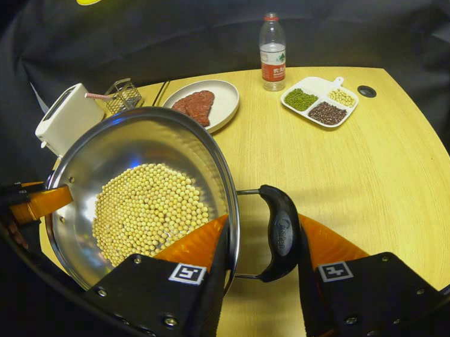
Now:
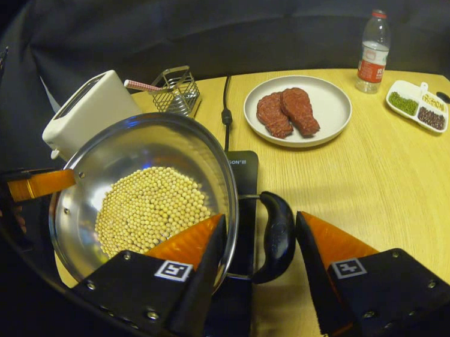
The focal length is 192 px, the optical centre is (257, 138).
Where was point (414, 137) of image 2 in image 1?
[299, 132]
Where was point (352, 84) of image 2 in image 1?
[261, 83]
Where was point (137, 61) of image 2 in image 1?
[99, 72]
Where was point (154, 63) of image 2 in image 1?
[112, 73]
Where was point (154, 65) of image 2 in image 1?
[112, 75]
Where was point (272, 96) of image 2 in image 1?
[183, 99]
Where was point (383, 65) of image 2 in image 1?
[278, 65]
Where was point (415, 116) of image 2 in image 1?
[306, 111]
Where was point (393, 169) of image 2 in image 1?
[259, 160]
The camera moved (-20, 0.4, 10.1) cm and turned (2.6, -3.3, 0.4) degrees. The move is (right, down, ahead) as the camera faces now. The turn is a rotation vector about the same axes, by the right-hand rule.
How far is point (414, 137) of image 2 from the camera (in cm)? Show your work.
Match in image 1: (299, 132)
Lens distortion: too large to triangulate
Depth by eye ≈ 28.4 cm
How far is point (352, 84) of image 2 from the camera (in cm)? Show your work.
Match in image 1: (261, 83)
Lens distortion: too large to triangulate
Depth by eye ≈ 43.2 cm
